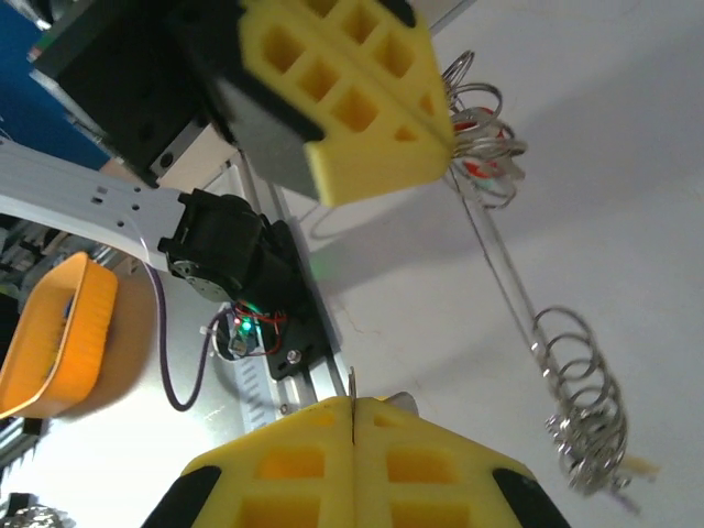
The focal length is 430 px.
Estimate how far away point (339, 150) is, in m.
0.107
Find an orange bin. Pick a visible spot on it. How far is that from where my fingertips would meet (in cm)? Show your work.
Where the fingertips would meet: at (356, 418), depth ≈ 9.4 cm
Orange bin: at (57, 299), depth ≈ 72.8 cm
Ahead = object depth − fingertip depth = 72.8 − 9.4 = 63.4 cm
Right of the fingertips ≈ -49.8 cm
Down from the fingertips ≈ 2.7 cm
Total distance = √(ahead² + right² + down²) = √(63.4² + (-49.8)² + 2.7²) = 80.7 cm
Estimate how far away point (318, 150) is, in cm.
10.6
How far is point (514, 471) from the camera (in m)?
0.063
